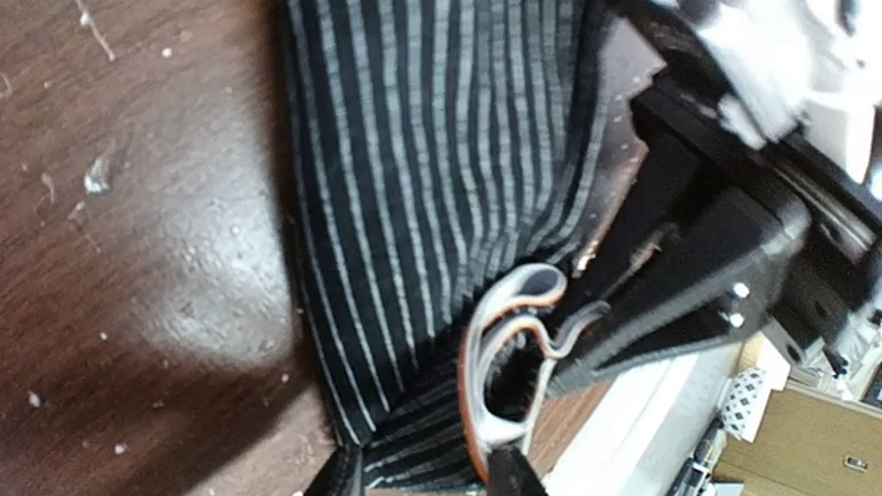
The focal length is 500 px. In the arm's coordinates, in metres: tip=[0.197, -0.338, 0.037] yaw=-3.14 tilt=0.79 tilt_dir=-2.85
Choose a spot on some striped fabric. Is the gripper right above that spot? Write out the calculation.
Striped fabric: pixel (425, 111)
Spot straight below the gripper: (360, 419)
Offset right in the picture ≈ 0.015 m
Offset up in the picture ≈ 0.070 m
Picture right, in the arm's axes = (cos(yaw), sin(yaw)) = (cos(-3.14), sin(-3.14)) = (-1.000, -0.002)
Picture up, in the arm's axes = (-sin(yaw), cos(yaw)) = (0.002, -1.000)
Move = offset right × picture right + offset up × picture up = 0.015 × (-1.000, -0.002) + 0.070 × (0.002, -1.000) = (-0.015, -0.070) m
New position = tip + move = (0.197, -0.338) + (-0.015, -0.070) = (0.182, -0.408) m
Length of the move = √((-0.015)² + (-0.070)²) = 0.072 m
Lined up (within 0.02 m)? 0.072 ≥ 0.02, so no
